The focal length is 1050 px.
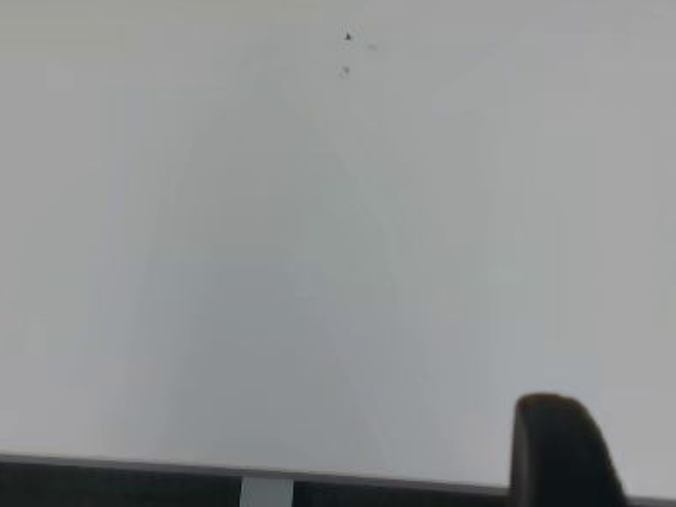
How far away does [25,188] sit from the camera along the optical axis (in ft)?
1.777

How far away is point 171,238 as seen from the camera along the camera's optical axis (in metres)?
0.527

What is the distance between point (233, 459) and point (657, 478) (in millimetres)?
188

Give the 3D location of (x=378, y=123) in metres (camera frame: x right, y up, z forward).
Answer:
(0.021, 0.068, 0.551)

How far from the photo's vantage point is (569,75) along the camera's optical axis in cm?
56.0

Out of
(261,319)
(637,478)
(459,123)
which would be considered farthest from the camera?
(459,123)

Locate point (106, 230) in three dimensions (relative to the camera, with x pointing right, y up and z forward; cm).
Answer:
(-11.6, 1.2, 53.0)

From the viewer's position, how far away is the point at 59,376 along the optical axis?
1.637 ft

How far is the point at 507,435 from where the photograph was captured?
18.90 inches

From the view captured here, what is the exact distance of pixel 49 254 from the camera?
52.6 cm

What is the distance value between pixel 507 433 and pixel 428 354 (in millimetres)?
51

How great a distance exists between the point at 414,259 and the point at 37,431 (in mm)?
195

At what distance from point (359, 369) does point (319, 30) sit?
0.197 m

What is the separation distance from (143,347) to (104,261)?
5.1cm

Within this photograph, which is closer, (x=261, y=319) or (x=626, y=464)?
(x=626, y=464)

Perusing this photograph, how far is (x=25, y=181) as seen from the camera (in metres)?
0.544

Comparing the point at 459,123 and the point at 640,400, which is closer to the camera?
the point at 640,400

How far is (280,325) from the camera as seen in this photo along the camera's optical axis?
1.659 ft

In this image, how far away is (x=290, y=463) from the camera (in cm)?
47.8

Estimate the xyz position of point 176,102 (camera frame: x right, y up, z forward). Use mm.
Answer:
(-86, 81, 561)

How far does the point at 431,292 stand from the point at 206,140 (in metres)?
0.144

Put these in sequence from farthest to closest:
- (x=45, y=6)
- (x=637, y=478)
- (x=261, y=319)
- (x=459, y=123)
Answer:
(x=45, y=6), (x=459, y=123), (x=261, y=319), (x=637, y=478)

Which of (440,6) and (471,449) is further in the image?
(440,6)
